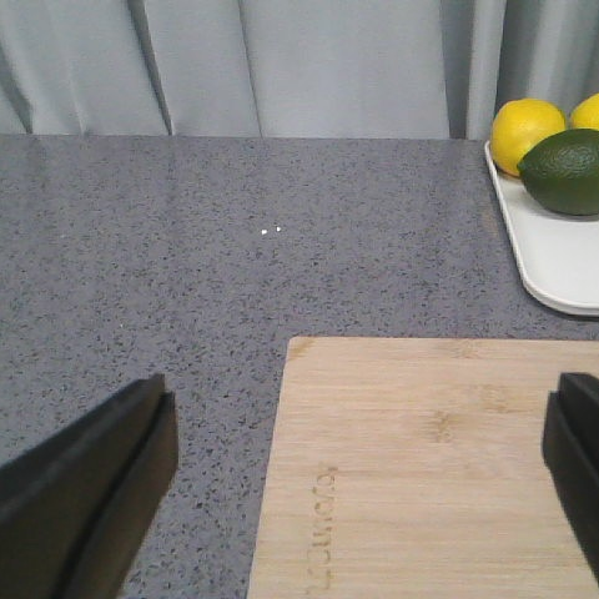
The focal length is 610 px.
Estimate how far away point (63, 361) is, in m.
0.355
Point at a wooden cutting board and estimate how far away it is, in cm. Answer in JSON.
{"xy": [409, 489], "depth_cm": 26.7}
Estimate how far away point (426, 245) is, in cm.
45.9
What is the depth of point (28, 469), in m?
0.074
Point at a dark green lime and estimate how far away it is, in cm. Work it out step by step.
Pixel: (578, 171)
Opposite edges: (566, 131), (593, 213)
Size in pixels = sqrt((593 - 566)**2 + (213 - 131)**2) = 86 px
Actual size ~ 6.5 cm
Distance from the camera = focal length * actual size / size in pixels = 610 * 6.5 / 86 = 46.1 cm
